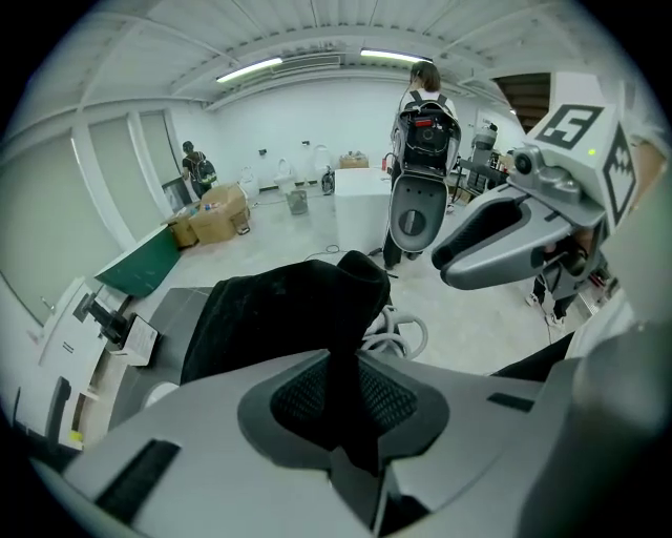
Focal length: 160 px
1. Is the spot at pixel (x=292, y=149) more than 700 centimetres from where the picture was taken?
nope
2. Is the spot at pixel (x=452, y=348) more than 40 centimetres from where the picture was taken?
yep
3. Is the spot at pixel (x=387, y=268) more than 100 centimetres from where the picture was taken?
yep
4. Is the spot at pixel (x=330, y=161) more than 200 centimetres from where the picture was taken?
yep
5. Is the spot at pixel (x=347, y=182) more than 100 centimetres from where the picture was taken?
yep
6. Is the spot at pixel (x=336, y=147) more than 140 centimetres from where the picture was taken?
yep
